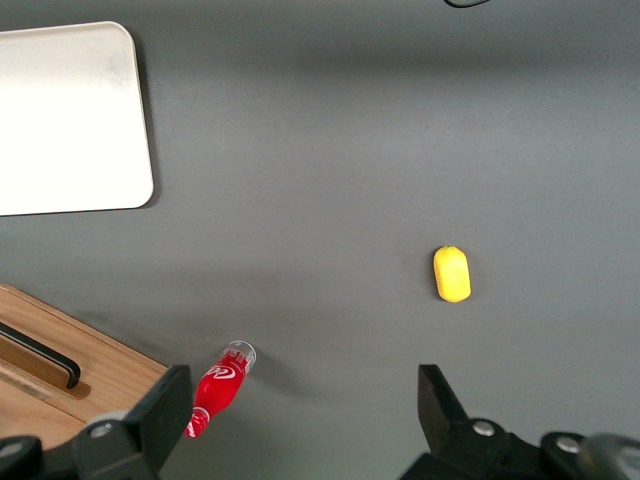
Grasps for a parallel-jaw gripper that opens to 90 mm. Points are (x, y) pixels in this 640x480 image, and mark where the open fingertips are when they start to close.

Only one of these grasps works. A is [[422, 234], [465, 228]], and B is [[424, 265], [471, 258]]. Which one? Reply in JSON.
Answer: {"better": "B", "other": "misses"}

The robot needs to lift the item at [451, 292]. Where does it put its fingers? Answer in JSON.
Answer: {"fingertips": [[427, 275], [470, 269]]}

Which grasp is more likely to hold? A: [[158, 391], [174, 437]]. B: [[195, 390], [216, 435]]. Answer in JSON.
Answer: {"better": "B", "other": "misses"}

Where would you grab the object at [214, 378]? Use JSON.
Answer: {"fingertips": [[197, 402], [218, 420]]}

